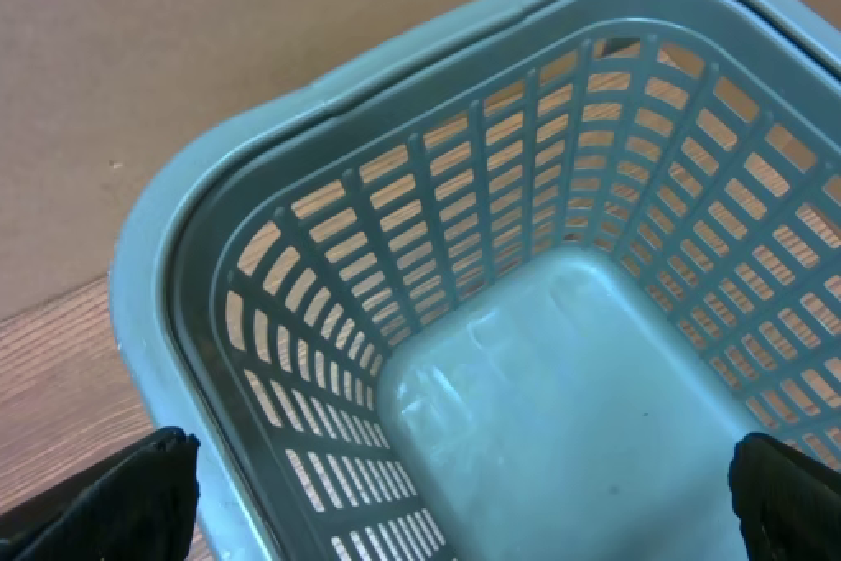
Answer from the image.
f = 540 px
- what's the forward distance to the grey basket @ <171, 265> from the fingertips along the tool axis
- Roughly 8.5 centimetres.
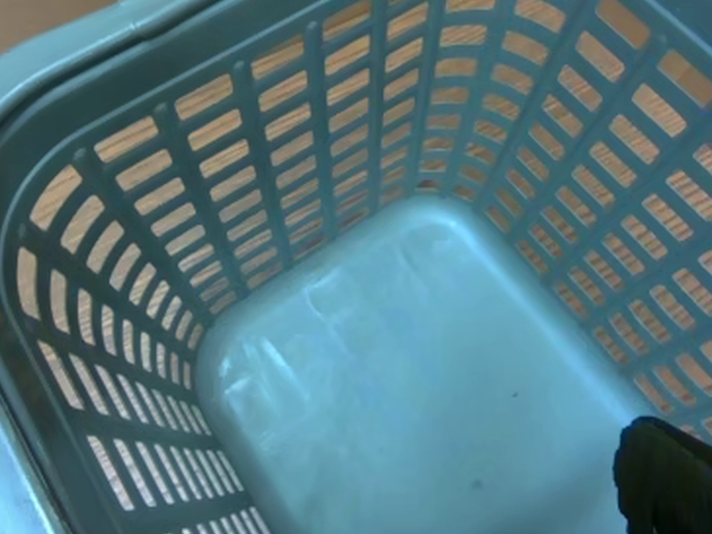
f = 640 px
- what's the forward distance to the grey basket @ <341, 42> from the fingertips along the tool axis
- Roughly 19.3 centimetres.
